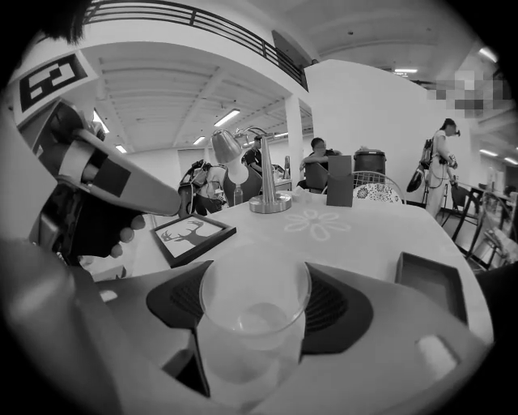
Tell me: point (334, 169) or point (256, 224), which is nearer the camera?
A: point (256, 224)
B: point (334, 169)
A: point (256, 224)
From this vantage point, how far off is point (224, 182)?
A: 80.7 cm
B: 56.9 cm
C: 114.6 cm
C: 114.6 cm
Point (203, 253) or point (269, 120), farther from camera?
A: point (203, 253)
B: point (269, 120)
B: point (269, 120)
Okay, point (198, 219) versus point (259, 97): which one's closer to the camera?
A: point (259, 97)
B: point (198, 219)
B: point (198, 219)
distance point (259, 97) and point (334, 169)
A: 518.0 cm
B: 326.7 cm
B: 326.7 cm
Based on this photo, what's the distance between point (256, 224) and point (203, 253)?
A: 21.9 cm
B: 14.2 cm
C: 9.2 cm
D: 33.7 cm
B: 14.2 cm
